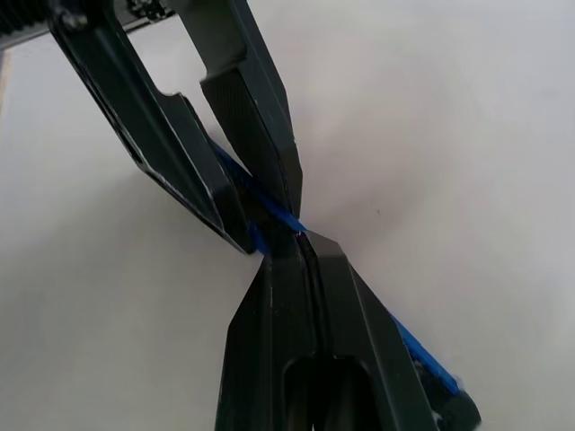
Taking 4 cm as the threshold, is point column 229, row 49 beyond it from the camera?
Yes.
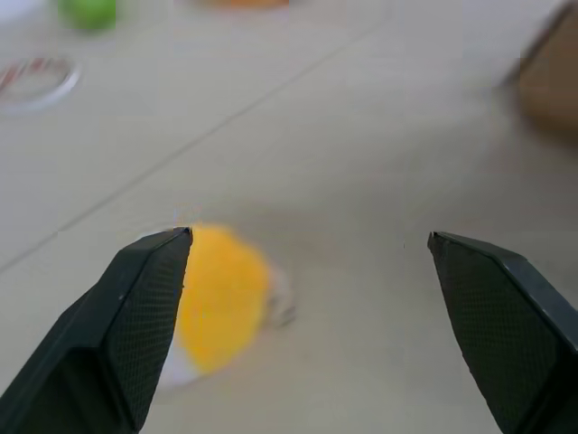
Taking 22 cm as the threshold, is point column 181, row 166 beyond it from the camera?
Yes.
